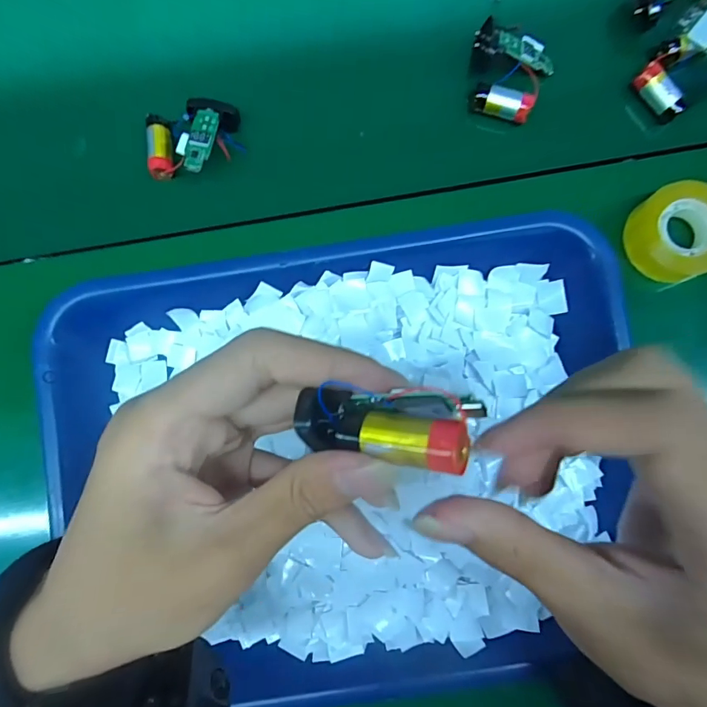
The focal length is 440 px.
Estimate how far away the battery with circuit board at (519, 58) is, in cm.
28.3
